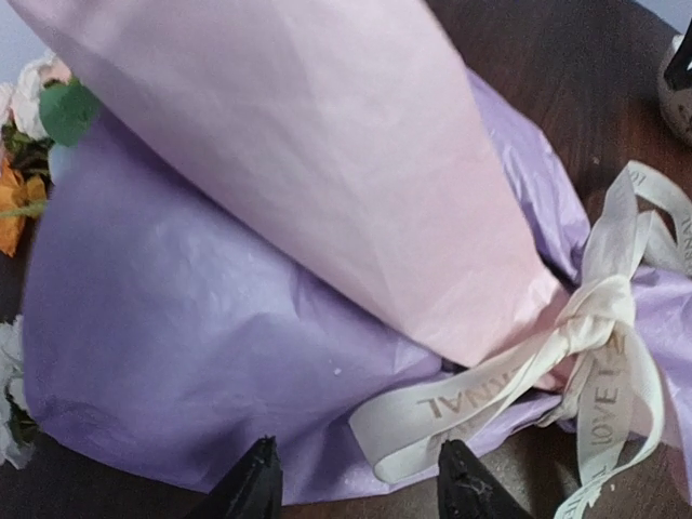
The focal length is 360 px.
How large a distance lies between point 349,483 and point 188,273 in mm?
95

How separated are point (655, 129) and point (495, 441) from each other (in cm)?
30.8

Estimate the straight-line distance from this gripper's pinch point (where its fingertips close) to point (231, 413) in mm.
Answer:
39

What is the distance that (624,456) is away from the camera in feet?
0.364

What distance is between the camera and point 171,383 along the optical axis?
8.4cm

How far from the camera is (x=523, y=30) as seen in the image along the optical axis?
10.09 inches

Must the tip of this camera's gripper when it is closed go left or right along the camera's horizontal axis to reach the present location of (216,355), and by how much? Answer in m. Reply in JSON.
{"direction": "left", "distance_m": 0.036}

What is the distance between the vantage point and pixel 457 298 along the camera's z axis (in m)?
0.111

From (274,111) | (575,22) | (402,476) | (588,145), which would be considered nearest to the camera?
(274,111)

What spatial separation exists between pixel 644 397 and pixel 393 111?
0.122 meters

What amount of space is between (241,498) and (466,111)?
0.099 metres

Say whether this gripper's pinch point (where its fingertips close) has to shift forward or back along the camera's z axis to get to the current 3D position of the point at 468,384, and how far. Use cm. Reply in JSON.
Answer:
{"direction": "forward", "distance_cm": 2.6}

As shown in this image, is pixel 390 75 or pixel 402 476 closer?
pixel 390 75

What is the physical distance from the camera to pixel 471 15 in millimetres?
258

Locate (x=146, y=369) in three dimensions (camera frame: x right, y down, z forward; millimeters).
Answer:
(-54, 26, 81)

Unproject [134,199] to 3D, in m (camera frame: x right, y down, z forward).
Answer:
(-0.053, -0.017, 0.075)

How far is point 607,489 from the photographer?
0.499ft

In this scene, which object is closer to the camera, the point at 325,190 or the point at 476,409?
the point at 325,190

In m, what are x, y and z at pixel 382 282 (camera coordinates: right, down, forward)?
(0.007, 0.003, 0.092)

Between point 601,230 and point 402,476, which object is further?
point 601,230

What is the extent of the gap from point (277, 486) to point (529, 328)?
108 mm

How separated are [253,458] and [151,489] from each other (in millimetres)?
131

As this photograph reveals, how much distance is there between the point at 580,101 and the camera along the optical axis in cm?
23.2

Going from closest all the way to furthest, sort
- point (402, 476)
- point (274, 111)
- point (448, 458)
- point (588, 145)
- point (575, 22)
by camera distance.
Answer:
1. point (274, 111)
2. point (448, 458)
3. point (402, 476)
4. point (588, 145)
5. point (575, 22)

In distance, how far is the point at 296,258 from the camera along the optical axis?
89 mm

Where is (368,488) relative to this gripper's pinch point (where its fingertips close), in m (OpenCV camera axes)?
(0.004, 0.030, 0.028)

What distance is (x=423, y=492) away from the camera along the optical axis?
6.11 inches
